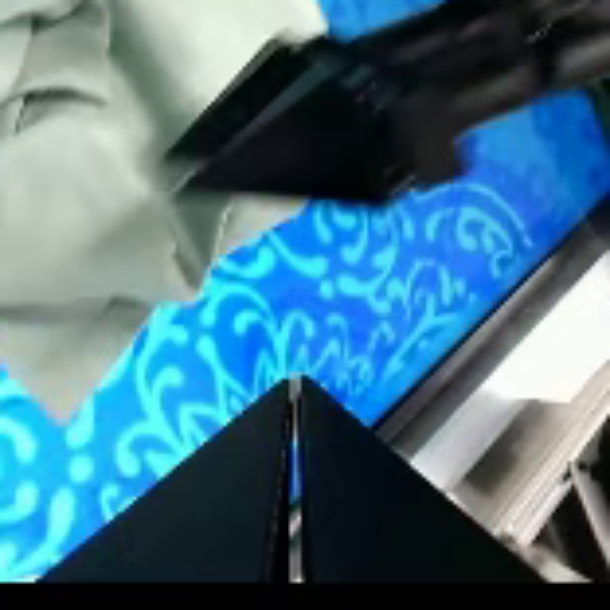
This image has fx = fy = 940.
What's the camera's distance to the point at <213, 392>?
About 56 centimeters
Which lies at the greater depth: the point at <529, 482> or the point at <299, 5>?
The point at <529, 482>
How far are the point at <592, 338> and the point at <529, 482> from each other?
About 15 centimeters
